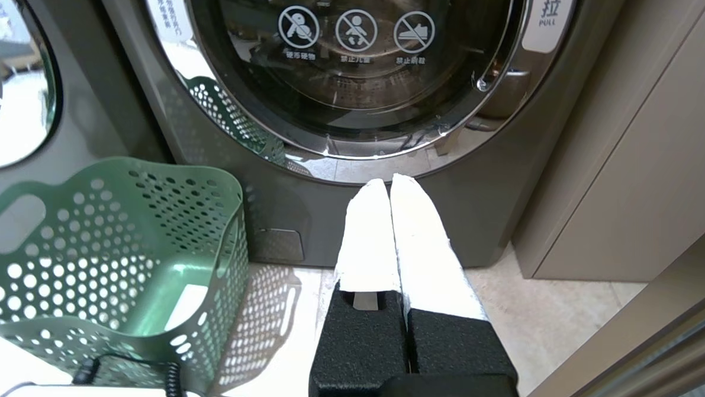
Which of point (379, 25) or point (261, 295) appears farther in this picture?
point (261, 295)

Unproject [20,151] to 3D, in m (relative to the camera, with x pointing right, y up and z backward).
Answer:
(-0.572, 0.080, -0.668)

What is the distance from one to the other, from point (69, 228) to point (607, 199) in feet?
3.087

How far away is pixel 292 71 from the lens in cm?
53.4

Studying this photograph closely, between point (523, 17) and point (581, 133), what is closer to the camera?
point (523, 17)

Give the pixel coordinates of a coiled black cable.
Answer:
[172,388]

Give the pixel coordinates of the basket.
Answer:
(113, 257)

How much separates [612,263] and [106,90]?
102.1 cm

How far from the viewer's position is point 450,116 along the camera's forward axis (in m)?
0.567

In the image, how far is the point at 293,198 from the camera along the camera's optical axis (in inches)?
28.33

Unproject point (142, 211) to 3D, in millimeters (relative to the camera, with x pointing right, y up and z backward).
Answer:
(-422, -27, -779)

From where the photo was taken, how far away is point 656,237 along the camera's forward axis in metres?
0.750

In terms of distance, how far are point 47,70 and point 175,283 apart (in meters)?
0.476

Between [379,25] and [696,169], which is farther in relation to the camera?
[696,169]

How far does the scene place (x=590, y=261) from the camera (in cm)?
81.3

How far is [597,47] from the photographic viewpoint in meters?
0.510

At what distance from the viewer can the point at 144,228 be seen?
80.2 centimetres

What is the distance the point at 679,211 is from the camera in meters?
0.689

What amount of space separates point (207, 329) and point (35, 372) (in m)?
0.402
